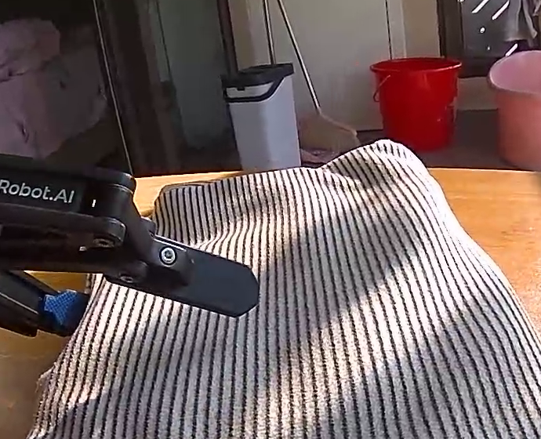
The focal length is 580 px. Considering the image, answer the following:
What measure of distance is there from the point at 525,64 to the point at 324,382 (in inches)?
82.90

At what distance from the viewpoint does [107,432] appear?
17.9cm

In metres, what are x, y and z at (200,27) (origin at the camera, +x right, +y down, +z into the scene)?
(-0.298, -0.783, 2.298)

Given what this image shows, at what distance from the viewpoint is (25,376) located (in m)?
0.29

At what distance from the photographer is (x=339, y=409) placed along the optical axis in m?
0.18

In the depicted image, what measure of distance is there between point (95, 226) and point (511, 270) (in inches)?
8.83

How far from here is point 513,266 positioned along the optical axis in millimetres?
298

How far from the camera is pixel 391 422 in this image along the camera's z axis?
168 millimetres

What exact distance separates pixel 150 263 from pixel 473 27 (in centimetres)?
237.6

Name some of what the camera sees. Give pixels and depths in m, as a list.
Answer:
- white bin (262, 115): 1.918 m
- red bucket (415, 99): 2.036 m
- garment (360, 323): 0.214 m

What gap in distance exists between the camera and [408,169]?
0.33 m

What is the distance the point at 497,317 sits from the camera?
20.2cm

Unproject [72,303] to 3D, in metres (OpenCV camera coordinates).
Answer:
(-0.092, 0.035, 0.260)

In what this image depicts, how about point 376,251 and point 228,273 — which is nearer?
point 228,273

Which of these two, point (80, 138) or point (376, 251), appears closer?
point (376, 251)

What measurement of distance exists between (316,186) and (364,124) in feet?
6.91

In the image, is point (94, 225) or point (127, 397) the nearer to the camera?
point (94, 225)

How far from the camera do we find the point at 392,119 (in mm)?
2123
